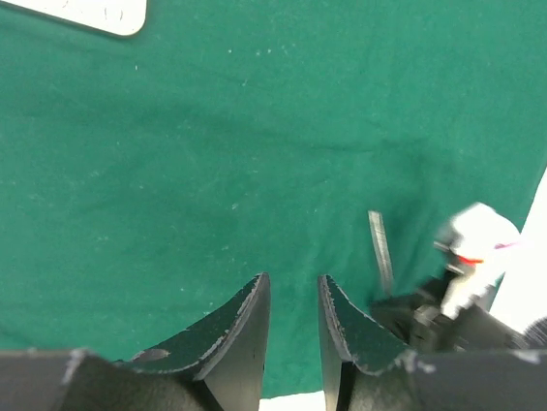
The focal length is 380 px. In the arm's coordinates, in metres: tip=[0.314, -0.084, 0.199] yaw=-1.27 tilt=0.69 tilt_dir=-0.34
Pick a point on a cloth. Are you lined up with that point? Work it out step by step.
Cloth: pixel (200, 152)
Going straight down, the gripper lands at: (203, 187)
Error right in the picture ~ 0.000 m
Error up in the picture ~ 0.028 m
Picture right, in the arm's axes = (cos(yaw), sin(yaw)) = (cos(-1.27), sin(-1.27)) = (0.296, -0.955)
Picture up, in the arm's axes = (-sin(yaw), cos(yaw)) = (0.955, 0.296)
Move = error right * picture right + error up * picture up = 0.000 * (0.296, -0.955) + 0.028 * (0.955, 0.296) = (0.027, 0.008) m
New position = tip + move = (0.314, -0.084) + (0.027, 0.008) = (0.341, -0.076) m
Distance to move = sqrt(0.027**2 + 0.008**2) = 0.028 m
Lined up (within 0.02 m)? 0.028 >= 0.02, so no
